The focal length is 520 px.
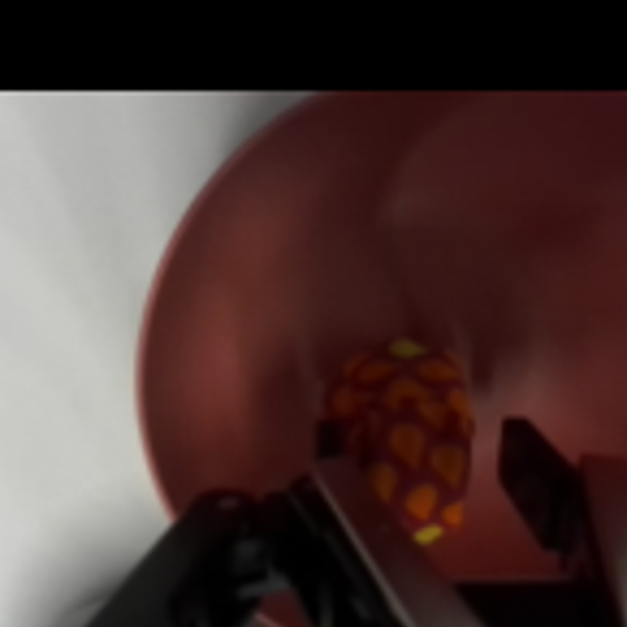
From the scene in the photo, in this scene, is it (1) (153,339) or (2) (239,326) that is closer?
(1) (153,339)

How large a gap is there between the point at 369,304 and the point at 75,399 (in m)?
0.120

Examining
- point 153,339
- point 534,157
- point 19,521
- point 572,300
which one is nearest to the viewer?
point 153,339

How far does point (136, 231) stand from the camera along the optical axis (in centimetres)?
19.3

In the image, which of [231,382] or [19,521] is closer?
[231,382]

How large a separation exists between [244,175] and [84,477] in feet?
0.488

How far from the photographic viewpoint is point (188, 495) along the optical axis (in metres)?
0.148

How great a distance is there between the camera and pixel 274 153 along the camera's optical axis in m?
0.132

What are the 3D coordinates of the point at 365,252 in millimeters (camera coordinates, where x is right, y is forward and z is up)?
(18, 184, 21)

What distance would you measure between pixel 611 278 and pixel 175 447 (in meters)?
0.146

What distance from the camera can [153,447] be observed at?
0.458ft

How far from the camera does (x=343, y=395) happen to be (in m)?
0.168

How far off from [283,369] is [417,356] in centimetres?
4.9

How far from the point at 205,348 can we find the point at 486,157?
102 mm

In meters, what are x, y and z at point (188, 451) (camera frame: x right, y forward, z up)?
(-0.037, 0.152, -0.041)

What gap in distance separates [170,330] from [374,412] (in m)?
0.064

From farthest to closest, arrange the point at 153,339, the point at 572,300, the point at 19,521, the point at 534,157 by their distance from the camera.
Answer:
the point at 19,521 > the point at 572,300 > the point at 534,157 > the point at 153,339

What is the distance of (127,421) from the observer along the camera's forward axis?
0.205 m

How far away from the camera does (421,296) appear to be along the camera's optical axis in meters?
0.188

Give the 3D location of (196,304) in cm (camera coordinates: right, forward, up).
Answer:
(-3.3, 15.0, 0.2)

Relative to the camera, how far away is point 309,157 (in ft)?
0.472

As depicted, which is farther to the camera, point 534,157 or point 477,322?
point 477,322

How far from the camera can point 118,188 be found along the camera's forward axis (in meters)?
0.191
